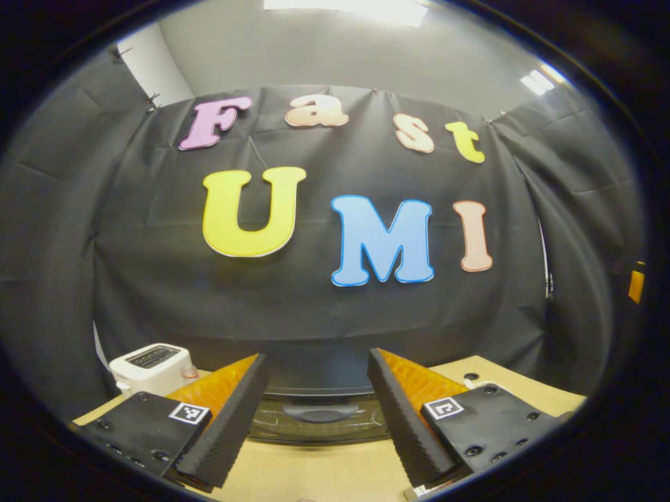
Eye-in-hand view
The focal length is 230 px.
### Do you think the white toaster at (151, 365) or the spot at (182, 277) is closer to the camera?
A) the white toaster at (151, 365)
B) the spot at (182, 277)
A

### the spot at (490, 231) vs the spot at (225, 312), which is further away
A) the spot at (490, 231)
B) the spot at (225, 312)
A

### Need depth of the spot at (313, 108) from the camera.
A) 55.1 centimetres
B) 39.4 centimetres
C) 77.2 centimetres
D) 108.0 centimetres
C

### What's the spatial distance between the white toaster at (151, 365) and the spot at (490, 231)?
A) 515.9 centimetres
B) 128.7 centimetres
C) 64.3 centimetres
D) 257.7 centimetres
B

### Find the depth of the spot at (207, 156).
A) 14.7 centimetres
B) 6.9 centimetres
C) 66.8 centimetres
D) 31.4 centimetres
C

